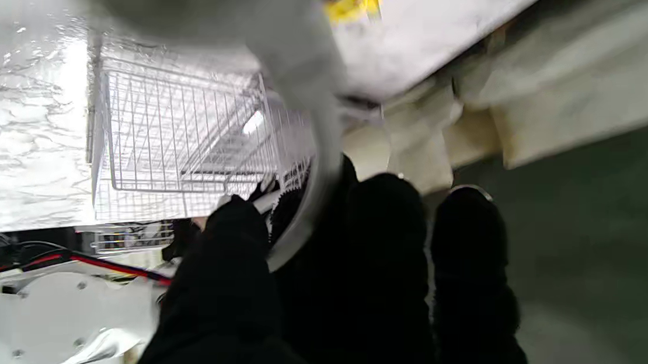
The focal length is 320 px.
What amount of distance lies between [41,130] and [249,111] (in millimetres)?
282

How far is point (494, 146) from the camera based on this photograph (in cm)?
71.7

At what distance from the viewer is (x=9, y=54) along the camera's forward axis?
31.2 centimetres

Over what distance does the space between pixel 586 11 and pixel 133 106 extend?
80.7 cm

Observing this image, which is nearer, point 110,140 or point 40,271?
point 40,271

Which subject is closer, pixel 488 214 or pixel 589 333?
pixel 488 214

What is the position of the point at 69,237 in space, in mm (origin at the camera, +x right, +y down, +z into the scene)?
(-922, 200, 1129)

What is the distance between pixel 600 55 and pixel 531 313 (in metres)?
0.498

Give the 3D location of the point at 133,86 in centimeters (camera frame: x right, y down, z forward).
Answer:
(-23.4, -11.7, 39.8)

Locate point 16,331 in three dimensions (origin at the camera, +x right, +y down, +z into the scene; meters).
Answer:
(-0.244, 0.118, 0.240)

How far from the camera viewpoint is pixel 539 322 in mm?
594

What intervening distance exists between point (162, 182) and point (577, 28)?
89.9 centimetres

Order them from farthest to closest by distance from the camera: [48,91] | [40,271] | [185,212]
[185,212] > [48,91] > [40,271]

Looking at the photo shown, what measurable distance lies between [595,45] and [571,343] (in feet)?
1.793

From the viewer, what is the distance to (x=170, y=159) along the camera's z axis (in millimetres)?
612

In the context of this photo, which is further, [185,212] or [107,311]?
[185,212]

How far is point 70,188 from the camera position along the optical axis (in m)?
0.631

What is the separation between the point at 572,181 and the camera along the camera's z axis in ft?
1.942

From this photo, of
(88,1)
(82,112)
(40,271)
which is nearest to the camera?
(40,271)

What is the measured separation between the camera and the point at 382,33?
1.360 ft

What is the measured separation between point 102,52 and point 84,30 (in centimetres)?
3.1

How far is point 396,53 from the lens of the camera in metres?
0.461

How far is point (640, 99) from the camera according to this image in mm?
540
